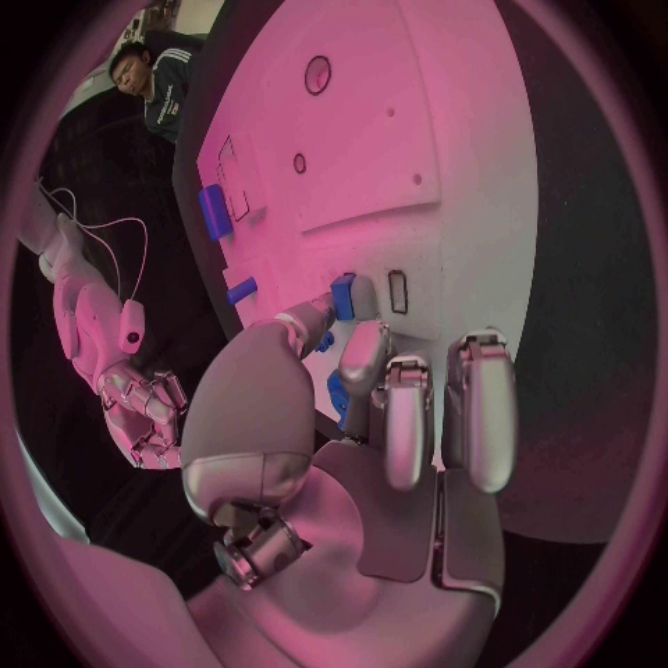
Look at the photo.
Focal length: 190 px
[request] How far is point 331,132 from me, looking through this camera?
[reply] Roughly 92 mm
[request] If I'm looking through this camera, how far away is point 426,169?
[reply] Roughly 75 mm
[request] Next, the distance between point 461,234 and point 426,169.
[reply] Roughly 33 mm
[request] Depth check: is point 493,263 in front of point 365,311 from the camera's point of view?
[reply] Yes
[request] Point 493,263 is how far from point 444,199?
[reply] Roughly 38 mm
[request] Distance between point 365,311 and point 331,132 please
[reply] Roughly 97 mm
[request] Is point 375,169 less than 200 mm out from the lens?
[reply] Yes
